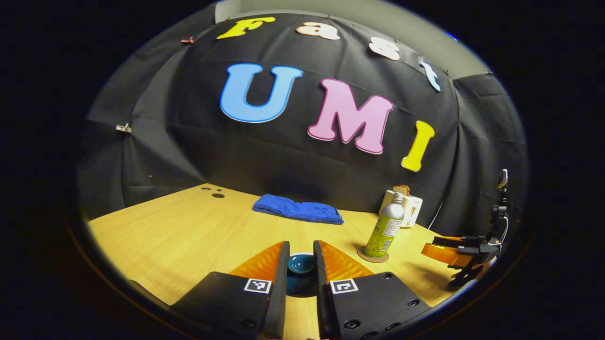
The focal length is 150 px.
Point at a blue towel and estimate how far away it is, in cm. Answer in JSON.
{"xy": [297, 209], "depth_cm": 58.9}
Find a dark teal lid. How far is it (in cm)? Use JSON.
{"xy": [301, 262], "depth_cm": 11.2}
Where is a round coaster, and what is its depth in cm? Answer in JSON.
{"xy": [382, 259], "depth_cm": 29.1}
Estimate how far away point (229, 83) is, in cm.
51.5
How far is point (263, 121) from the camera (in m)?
0.597
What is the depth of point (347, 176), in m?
0.698
